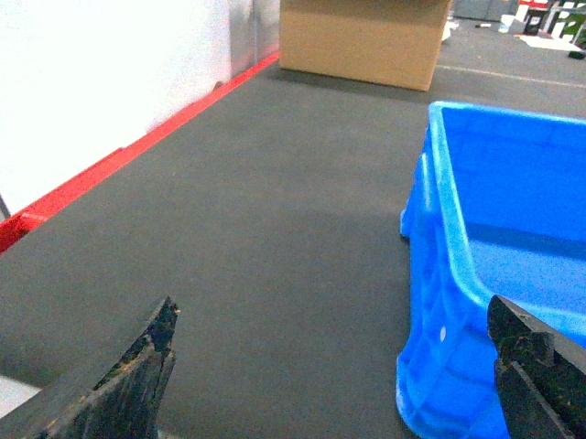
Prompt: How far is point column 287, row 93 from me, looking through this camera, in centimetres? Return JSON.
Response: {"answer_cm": 99.1}

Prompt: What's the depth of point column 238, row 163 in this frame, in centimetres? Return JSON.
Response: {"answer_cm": 66.8}

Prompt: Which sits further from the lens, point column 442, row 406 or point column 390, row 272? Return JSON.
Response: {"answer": "point column 390, row 272"}

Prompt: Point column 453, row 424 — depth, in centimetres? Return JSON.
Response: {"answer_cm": 28.6}

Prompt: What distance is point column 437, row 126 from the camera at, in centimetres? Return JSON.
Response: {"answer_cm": 39.5}

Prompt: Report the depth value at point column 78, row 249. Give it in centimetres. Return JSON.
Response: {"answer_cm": 46.0}

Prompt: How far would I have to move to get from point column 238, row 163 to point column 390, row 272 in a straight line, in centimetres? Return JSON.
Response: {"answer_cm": 35.0}

